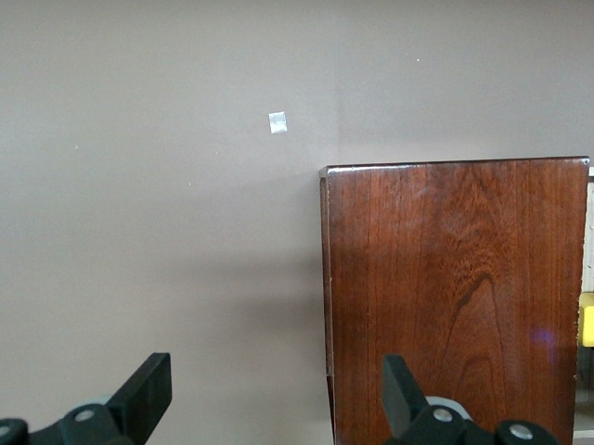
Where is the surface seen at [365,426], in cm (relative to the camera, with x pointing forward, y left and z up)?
(38.4, -7.0, -21.6)

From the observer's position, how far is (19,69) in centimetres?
53.6

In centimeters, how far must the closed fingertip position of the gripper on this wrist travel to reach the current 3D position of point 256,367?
46.9

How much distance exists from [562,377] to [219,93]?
56.1 centimetres

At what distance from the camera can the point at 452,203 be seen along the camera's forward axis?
353 millimetres

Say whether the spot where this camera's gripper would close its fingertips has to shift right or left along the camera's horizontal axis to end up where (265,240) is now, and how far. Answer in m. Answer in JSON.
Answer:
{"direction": "left", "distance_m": 0.043}

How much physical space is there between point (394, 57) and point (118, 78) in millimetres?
416

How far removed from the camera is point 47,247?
1.872 ft

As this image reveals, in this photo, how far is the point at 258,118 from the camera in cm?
54.4

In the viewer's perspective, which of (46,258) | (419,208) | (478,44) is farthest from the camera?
(46,258)

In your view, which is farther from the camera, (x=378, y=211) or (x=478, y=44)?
(x=478, y=44)

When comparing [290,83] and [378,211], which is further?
[290,83]

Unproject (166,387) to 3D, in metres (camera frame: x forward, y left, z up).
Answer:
(0.148, 0.055, -0.067)

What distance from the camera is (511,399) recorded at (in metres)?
0.38

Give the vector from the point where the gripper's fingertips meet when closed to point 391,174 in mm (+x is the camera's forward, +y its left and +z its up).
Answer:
(185, -99, 113)

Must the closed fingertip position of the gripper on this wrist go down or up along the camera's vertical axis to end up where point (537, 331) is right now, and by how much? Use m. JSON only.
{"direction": "down", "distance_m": 0.047}

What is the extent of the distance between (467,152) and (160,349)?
1.918ft

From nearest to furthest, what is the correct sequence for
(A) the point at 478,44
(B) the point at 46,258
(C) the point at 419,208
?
(C) the point at 419,208
(A) the point at 478,44
(B) the point at 46,258

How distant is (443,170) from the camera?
1.144ft

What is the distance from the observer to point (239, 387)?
0.60m

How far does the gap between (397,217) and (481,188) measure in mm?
86

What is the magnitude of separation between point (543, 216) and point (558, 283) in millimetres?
71

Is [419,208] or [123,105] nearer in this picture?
[419,208]

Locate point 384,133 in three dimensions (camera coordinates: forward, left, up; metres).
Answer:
(0.547, -0.129, 0.143)

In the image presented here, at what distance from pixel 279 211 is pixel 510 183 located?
0.32 metres

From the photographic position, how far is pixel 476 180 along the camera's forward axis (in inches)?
13.77

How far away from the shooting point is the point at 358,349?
1.221ft
